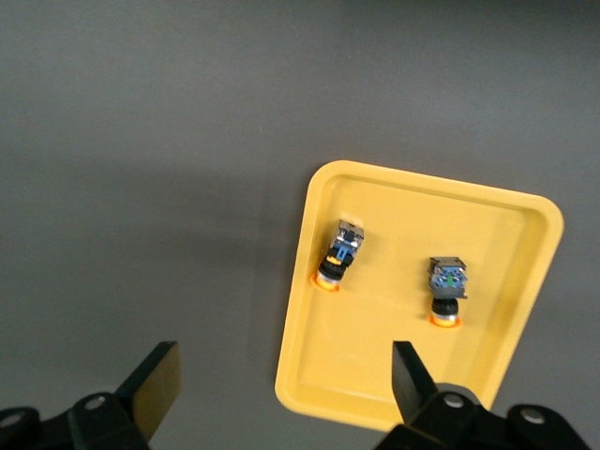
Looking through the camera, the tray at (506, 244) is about 41 cm away.
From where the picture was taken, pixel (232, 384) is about 51 cm away.
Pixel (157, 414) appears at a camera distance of 13 cm.
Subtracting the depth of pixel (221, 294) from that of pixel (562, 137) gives -10 cm.
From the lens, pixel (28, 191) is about 46 cm away.
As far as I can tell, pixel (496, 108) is 37 cm from the camera.
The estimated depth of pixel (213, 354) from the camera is 50 cm.
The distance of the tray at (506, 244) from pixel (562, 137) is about 12 cm.
